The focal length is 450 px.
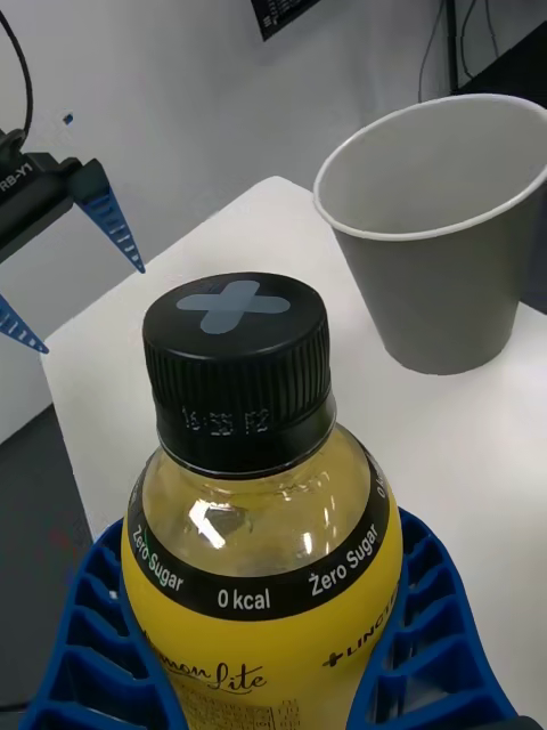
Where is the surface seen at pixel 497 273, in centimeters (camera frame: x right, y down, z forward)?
(19.6, -8.2, 38.3)

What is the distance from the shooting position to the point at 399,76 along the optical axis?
191.2 cm

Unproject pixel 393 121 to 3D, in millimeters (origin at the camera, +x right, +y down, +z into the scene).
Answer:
(129, -256, 461)

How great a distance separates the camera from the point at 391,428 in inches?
20.03

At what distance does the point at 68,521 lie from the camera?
151.5 centimetres

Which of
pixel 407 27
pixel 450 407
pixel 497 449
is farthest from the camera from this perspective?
pixel 407 27

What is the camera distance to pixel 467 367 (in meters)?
0.506

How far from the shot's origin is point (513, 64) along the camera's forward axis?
2.006m

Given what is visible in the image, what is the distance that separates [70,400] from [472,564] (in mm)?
628

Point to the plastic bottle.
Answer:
(243, 378)

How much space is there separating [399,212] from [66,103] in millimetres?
1296

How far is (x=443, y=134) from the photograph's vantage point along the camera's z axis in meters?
0.464

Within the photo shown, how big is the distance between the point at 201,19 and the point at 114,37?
0.289 m

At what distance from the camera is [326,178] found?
1.473 feet

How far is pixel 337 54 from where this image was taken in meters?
1.717

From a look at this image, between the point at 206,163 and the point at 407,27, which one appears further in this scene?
the point at 407,27

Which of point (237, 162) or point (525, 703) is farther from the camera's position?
point (237, 162)

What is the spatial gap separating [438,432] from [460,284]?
17.4 centimetres

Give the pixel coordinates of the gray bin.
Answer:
(438, 228)
